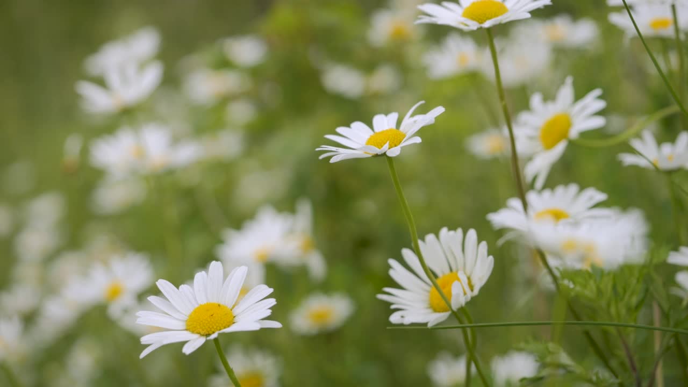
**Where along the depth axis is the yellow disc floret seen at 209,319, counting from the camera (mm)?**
From the viewpoint of this photo, the yellow disc floret seen at 209,319 is 261 millimeters away.

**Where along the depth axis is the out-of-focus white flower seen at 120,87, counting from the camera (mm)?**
From the viewpoint of this photo, the out-of-focus white flower seen at 120,87 is 460 millimeters away.

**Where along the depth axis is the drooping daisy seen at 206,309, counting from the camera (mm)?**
From the viewpoint of this photo, the drooping daisy seen at 206,309 is 265 millimeters away.

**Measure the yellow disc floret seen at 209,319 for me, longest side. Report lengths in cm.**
In the real world, the longest dimension of the yellow disc floret seen at 209,319 is about 1.4 centimeters.

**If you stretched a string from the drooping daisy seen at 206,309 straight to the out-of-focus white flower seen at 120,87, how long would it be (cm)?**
The drooping daisy seen at 206,309 and the out-of-focus white flower seen at 120,87 are 22.7 centimeters apart.

